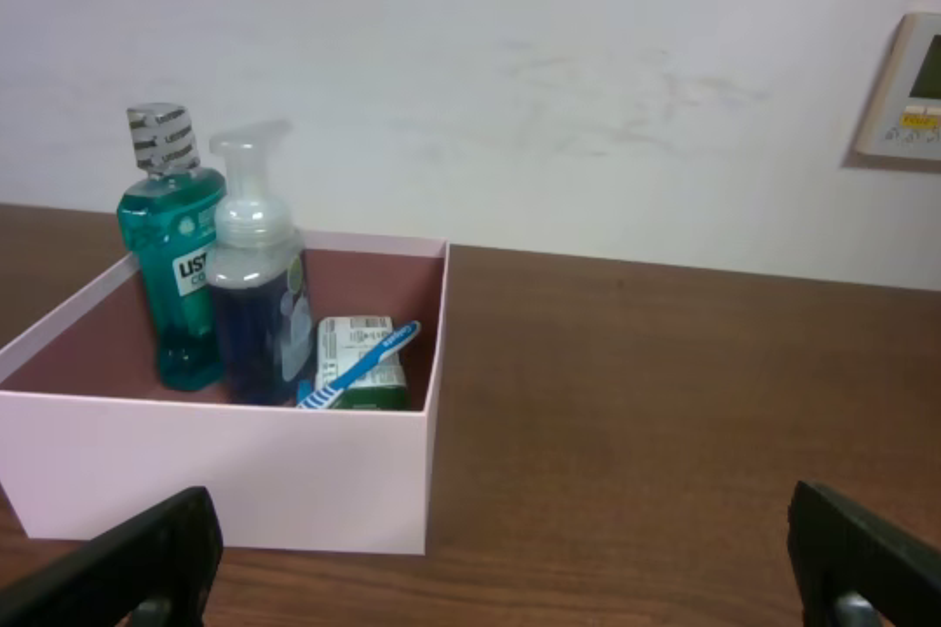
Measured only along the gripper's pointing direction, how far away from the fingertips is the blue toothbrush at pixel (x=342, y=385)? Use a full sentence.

The approach-axis offset between the TCP and the blue toothbrush at pixel (x=342, y=385) is 0.226m.

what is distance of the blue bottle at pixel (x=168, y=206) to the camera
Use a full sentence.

The blue bottle at pixel (x=168, y=206) is at a depth of 0.316m.

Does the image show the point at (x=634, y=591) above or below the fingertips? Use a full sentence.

The point at (x=634, y=591) appears below the fingertips in the image.

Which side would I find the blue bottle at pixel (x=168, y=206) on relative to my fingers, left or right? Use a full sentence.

To line up with the blue bottle at pixel (x=168, y=206), the gripper must shift left.

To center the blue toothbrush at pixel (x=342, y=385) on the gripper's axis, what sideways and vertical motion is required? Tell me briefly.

Shift 0.092m left and 0.115m down.

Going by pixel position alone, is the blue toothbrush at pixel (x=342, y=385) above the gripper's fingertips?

Yes.

